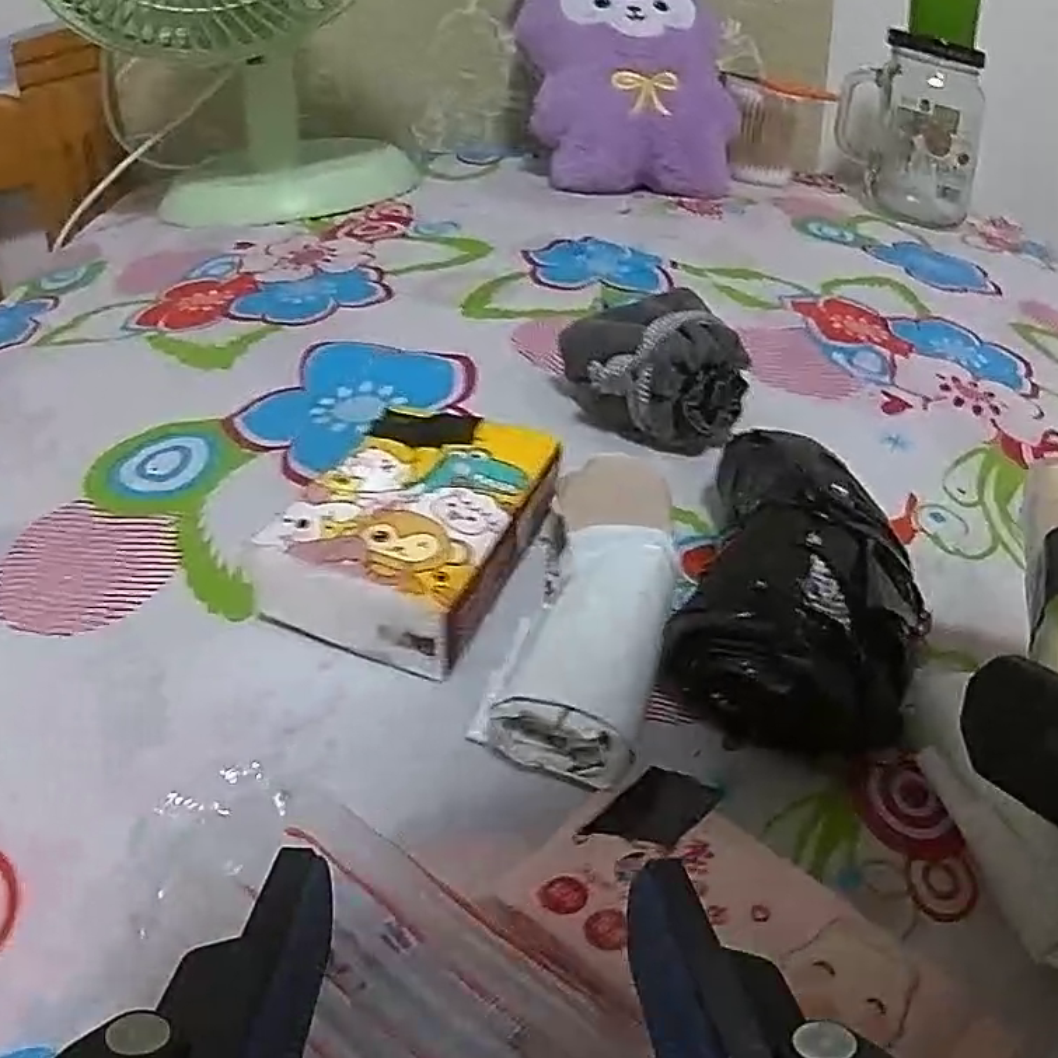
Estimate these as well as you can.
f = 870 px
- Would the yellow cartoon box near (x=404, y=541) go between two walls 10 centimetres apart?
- yes
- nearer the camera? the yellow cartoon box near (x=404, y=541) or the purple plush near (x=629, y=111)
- the yellow cartoon box
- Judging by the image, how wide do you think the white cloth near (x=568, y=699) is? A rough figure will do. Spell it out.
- three centimetres
